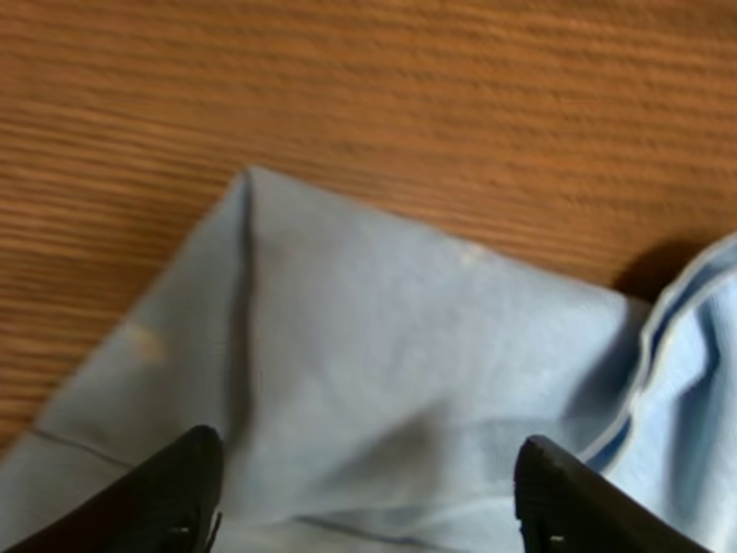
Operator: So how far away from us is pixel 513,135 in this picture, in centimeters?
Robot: 14.9 cm
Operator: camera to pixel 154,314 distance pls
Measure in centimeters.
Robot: 12.2 cm
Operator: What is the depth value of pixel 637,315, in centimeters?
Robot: 13.3 cm
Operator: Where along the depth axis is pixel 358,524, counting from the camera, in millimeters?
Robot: 122 mm
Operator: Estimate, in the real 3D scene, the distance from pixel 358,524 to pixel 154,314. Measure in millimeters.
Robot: 72 mm
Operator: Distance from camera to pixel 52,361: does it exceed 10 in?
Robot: no
